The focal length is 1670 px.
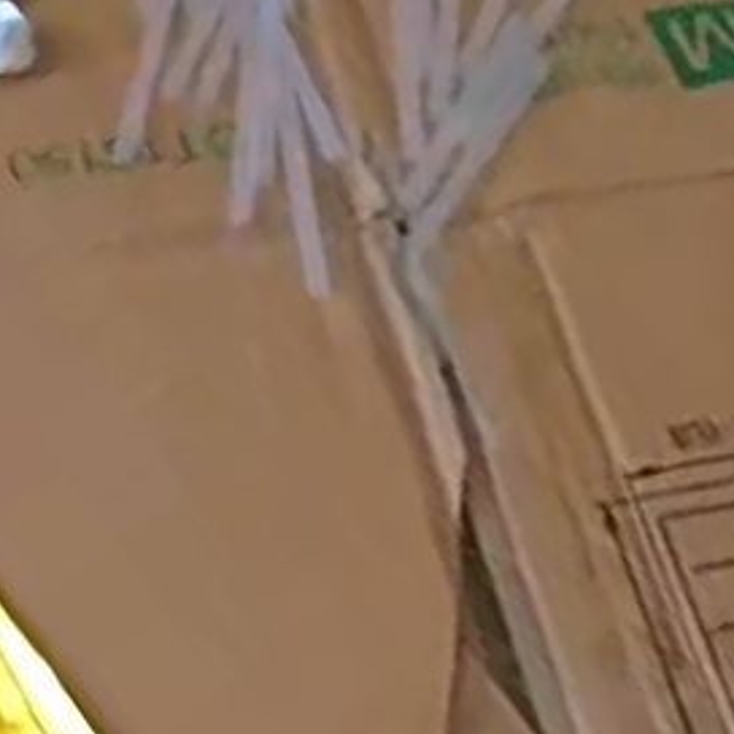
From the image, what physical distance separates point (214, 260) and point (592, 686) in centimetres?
14.7

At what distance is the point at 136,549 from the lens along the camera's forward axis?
37.7cm

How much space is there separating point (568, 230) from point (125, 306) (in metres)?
0.118

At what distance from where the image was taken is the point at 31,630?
0.360 meters

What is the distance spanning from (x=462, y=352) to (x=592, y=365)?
3.2cm

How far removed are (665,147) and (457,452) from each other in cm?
11.9

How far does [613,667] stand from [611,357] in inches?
3.36

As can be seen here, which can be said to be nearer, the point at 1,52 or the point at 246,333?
the point at 246,333

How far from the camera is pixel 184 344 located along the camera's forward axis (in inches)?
16.34

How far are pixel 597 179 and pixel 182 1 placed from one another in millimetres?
132

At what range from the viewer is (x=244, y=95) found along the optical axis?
466 millimetres

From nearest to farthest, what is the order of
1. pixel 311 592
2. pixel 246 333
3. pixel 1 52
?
pixel 311 592 < pixel 246 333 < pixel 1 52

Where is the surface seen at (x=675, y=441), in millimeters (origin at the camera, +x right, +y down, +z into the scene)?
(74, 18, 406)

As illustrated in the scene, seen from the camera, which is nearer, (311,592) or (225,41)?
(311,592)

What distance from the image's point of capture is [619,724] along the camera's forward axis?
1.196 feet

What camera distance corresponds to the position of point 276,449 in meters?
0.399

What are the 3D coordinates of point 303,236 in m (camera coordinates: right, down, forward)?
(-0.017, -0.034, 0.439)

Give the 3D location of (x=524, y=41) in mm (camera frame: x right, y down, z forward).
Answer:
(44, -92, 485)

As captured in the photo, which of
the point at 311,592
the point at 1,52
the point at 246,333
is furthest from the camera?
the point at 1,52

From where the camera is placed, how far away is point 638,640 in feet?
1.233

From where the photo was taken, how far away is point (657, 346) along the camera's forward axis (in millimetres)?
424

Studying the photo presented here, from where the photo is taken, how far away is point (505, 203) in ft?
1.480
